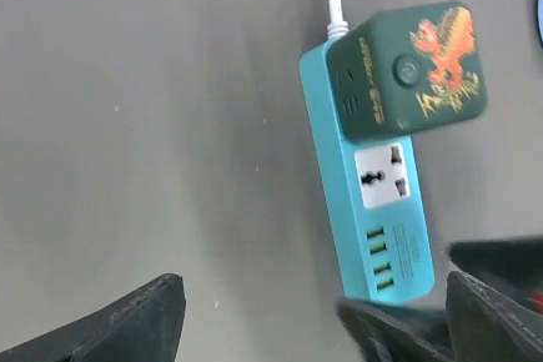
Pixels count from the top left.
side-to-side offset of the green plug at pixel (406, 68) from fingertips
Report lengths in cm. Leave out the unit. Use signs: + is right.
+4.1
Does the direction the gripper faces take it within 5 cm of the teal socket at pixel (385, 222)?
No.
